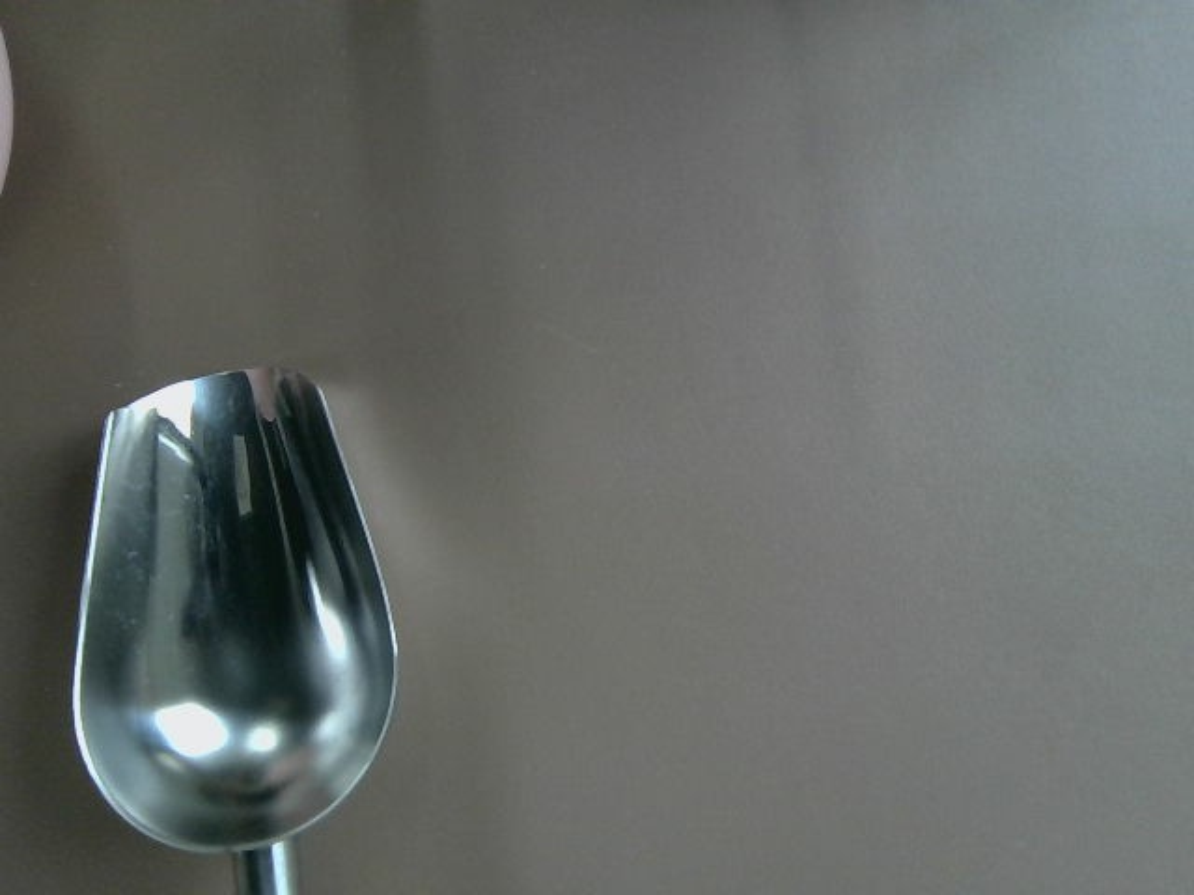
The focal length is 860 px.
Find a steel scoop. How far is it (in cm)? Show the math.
Pixel: (237, 657)
Edge pixels: (226, 848), (249, 369)
Size in the image = sqrt((249 - 226)^2 + (848 - 369)^2) = 480 px
True size: about 14.3 cm
Distance from the camera = focal length * true size / size in the image = 860 * 14.3 / 480 = 25.6 cm
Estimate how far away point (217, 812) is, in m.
0.25
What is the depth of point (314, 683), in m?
0.27
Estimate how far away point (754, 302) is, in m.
0.29
